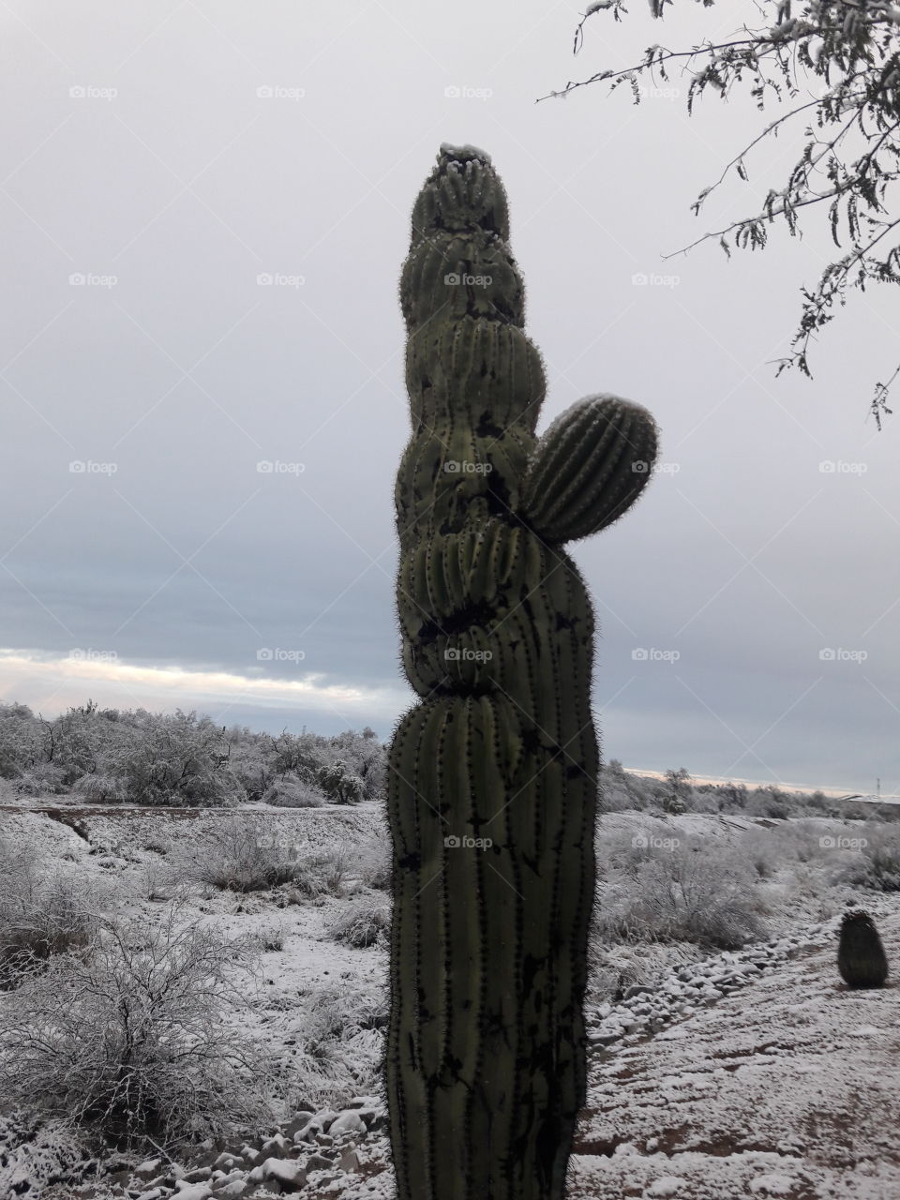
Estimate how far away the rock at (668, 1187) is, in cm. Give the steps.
Endpoints: (646, 1188), (687, 1188)
True span ≈ 18.1 cm
Apparent span = 687 - 646 = 41 px
Focal length ≈ 790 px
Depth = focal length · true span / apparent span = 790 · 18.1 / 41 = 348.8 cm
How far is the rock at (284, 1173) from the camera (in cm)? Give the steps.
Endpoints: (263, 1174), (307, 1174)
True span ≈ 21.6 cm
Apparent span = 307 - 263 = 44 px
Depth = focal length · true span / apparent span = 790 · 21.6 / 44 = 387.8 cm
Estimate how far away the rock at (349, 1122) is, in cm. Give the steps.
Endpoints: (327, 1132), (366, 1128)
True span ≈ 22.3 cm
Apparent span = √((366 - 327)² + (1132 - 1128)²) = 39 px
Depth = focal length · true span / apparent span = 790 · 22.3 / 39 = 451.7 cm
